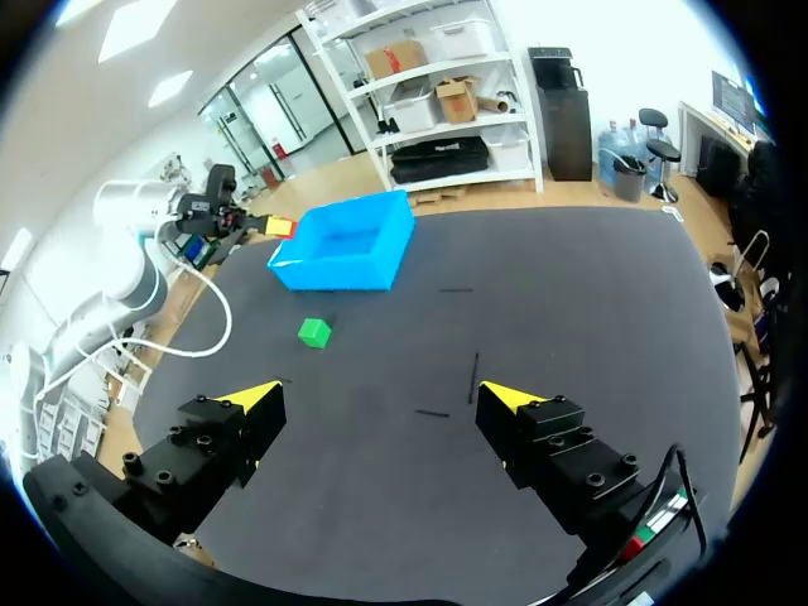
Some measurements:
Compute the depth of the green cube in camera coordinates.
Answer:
35.5 cm
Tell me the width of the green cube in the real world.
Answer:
4.6 cm
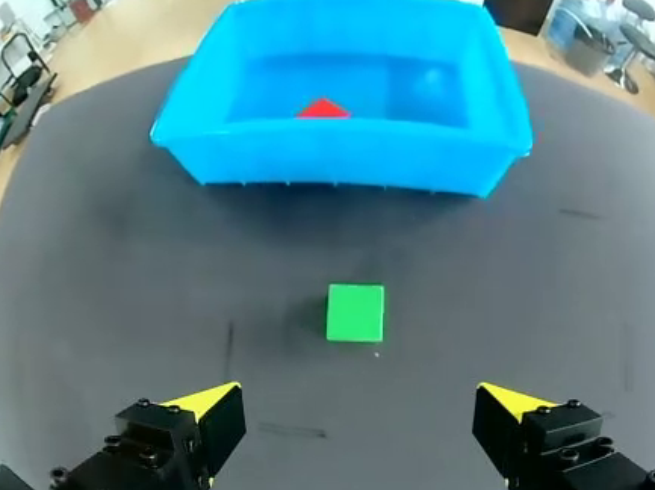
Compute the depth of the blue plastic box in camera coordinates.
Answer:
18.4 cm
